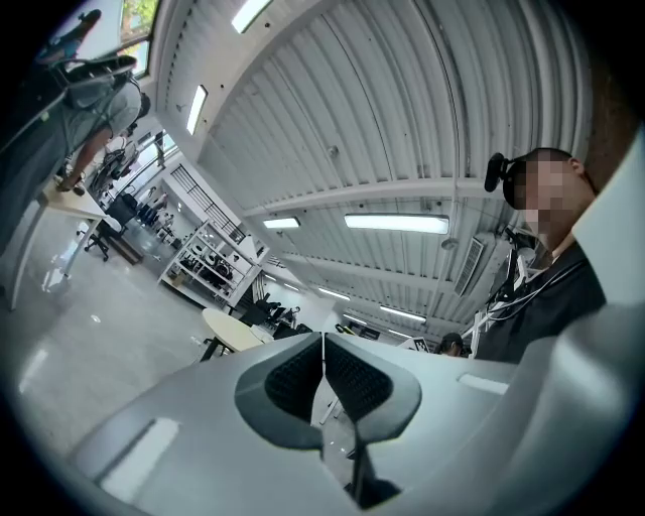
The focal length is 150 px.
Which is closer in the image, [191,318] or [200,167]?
[191,318]

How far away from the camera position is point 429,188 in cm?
123.5

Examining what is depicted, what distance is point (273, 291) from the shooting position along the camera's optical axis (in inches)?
299.74

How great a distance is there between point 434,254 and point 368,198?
1400 millimetres

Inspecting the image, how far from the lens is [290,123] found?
150.4cm

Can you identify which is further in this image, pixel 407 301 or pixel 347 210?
pixel 407 301

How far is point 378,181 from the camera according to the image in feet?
5.456

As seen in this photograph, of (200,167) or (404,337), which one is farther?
(404,337)

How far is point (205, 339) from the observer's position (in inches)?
86.59

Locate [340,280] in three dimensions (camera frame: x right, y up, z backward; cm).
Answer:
(66.6, -74.3, -488.0)

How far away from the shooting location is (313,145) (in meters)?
1.653

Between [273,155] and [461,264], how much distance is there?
3397 mm

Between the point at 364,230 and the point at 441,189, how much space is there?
1.382m

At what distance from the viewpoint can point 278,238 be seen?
4.604 m

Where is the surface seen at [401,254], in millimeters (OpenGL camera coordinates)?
(1418, 59, -2444)

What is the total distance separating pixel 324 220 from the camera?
2.827m

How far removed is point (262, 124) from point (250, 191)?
185.9 cm
